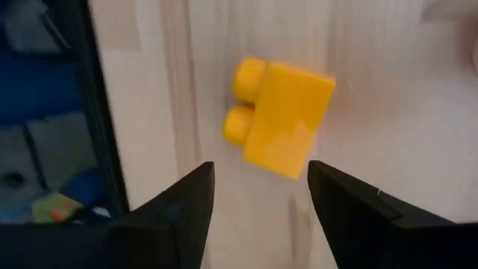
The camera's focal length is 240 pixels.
**Which way and how far, horizontally and vertically, to line the fingers up with the brick located at [282, 118]?**
1.6 centimetres right / 1.5 centimetres up

**Would the brick located at [282, 118] remain out ahead of the end effector after it moves 2.3 centimetres forward?**
yes

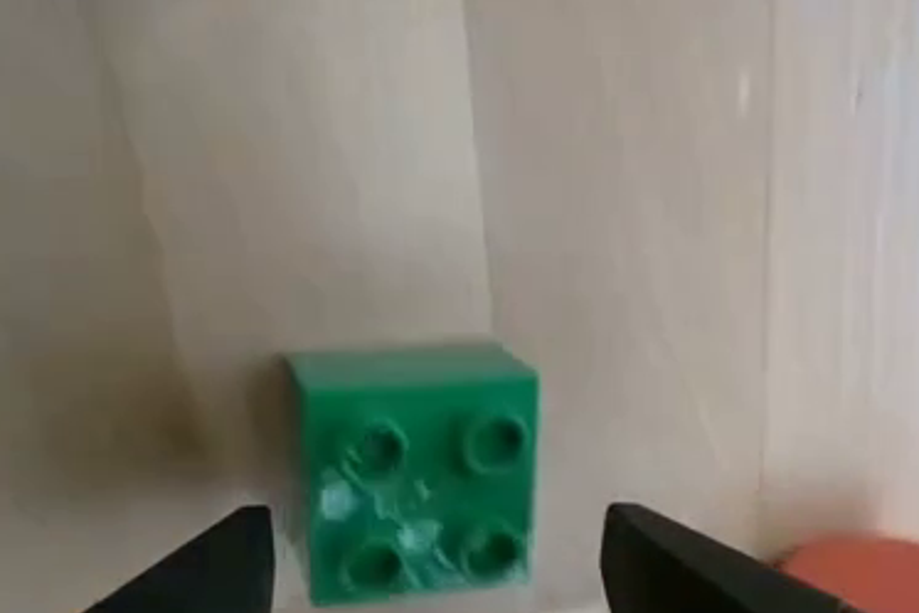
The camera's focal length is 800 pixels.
**Which way and how far, horizontally and vertically, to line the fingers up with the small green four-stud block located at [412, 478]?**
0.4 centimetres left / 1.1 centimetres up

